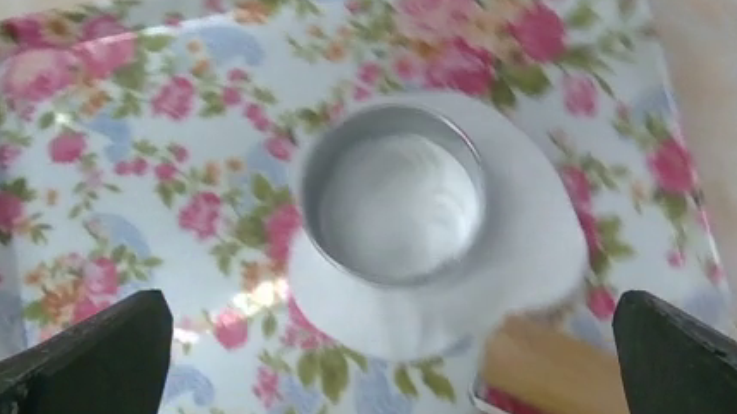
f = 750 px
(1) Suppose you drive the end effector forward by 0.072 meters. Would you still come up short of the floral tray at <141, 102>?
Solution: yes
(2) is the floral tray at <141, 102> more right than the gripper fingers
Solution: no
